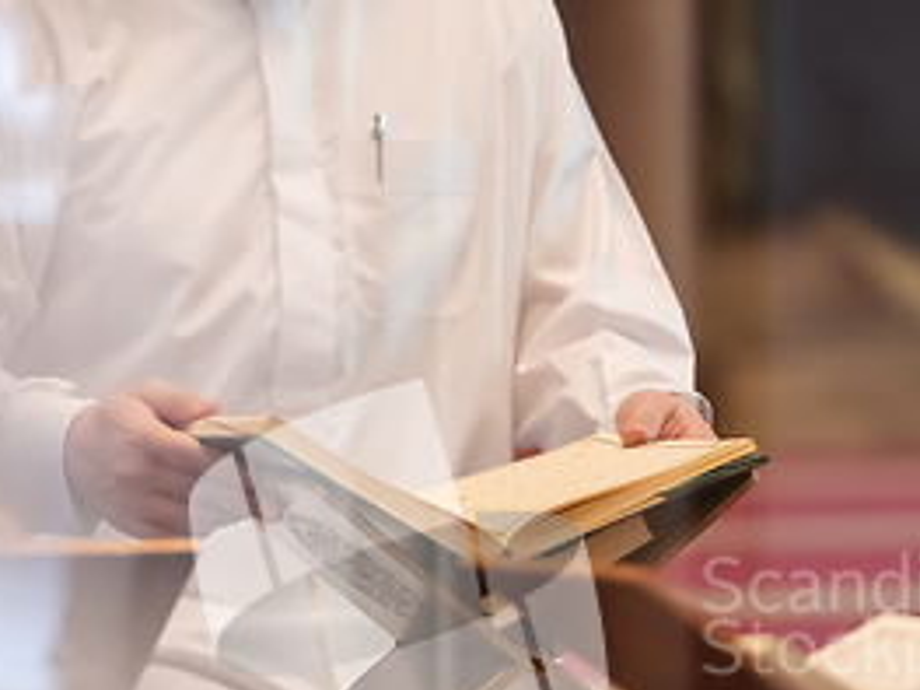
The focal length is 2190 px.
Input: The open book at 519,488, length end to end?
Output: 1.1 feet
